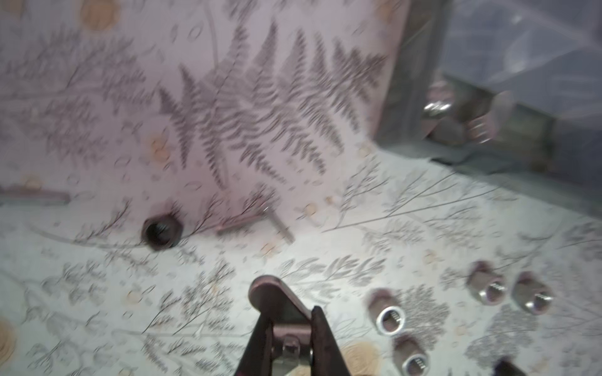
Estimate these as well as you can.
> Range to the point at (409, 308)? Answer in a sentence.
The camera's distance to the point at (409, 308) comes out to 17.4 cm.
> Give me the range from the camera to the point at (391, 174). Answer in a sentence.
The camera is separated from the point at (391, 174) by 16.0 cm.
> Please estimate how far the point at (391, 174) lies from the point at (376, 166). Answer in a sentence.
distance from the point at (391, 174) to the point at (376, 166) is roughly 1.4 cm
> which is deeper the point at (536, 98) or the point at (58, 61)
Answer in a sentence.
Comparing how far the point at (536, 98) and the point at (58, 61) are from the camera, the farther is the point at (536, 98).
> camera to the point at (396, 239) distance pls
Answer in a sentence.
The distance between the lens and the point at (396, 239) is 16.6 cm.
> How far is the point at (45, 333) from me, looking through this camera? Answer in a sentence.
In camera coordinates, the point at (45, 333) has a depth of 14.2 cm.
